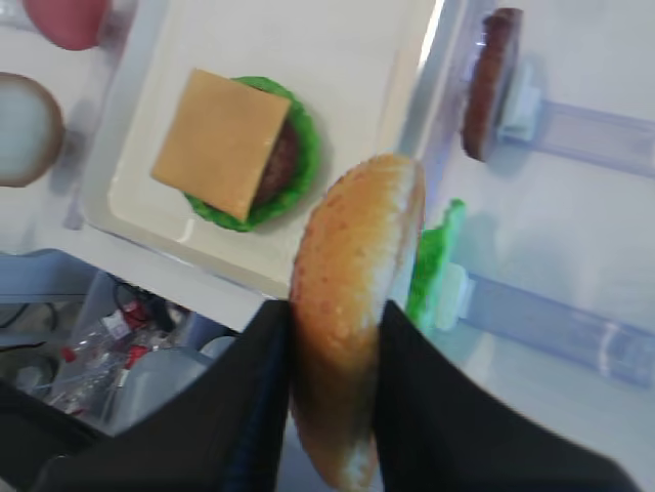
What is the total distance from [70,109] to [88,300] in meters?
0.775

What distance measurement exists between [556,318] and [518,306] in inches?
0.92

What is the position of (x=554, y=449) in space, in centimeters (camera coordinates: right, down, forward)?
(2.7, 2.6, 6.1)

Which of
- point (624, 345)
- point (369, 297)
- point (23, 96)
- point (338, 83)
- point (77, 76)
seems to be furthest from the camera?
point (77, 76)

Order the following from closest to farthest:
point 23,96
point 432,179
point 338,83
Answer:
point 432,179 < point 338,83 < point 23,96

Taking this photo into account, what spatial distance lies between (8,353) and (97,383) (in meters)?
0.503

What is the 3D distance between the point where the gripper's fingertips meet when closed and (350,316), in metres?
0.022

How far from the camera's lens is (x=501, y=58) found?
26.0cm

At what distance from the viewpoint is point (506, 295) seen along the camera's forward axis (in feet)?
1.090

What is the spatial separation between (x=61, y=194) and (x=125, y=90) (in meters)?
0.117

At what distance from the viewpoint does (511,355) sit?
12.91 inches

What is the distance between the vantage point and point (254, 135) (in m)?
0.346

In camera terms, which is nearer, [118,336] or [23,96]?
[23,96]

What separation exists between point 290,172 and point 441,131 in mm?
112

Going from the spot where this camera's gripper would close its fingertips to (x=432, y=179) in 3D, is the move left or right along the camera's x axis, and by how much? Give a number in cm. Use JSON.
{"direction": "right", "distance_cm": 7.3}

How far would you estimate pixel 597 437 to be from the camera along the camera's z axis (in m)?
0.307

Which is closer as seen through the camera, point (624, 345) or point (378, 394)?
point (378, 394)

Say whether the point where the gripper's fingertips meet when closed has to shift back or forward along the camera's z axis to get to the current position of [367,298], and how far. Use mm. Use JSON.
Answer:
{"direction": "back", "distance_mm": 19}

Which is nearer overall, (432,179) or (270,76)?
(432,179)

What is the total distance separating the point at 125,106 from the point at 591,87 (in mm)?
369

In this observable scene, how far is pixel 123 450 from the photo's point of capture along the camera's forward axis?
0.061 metres

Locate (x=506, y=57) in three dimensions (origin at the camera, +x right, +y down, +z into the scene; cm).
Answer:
(9.2, -9.0, 26.2)

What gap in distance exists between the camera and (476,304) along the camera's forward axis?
33.7 centimetres

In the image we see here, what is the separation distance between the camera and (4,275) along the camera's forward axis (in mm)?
1085

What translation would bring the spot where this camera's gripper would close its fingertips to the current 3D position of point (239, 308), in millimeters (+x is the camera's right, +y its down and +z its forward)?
(-71, 36, 271)

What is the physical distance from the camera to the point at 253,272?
0.392 m

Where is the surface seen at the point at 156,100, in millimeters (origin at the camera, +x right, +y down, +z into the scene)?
(-155, -114, 445)
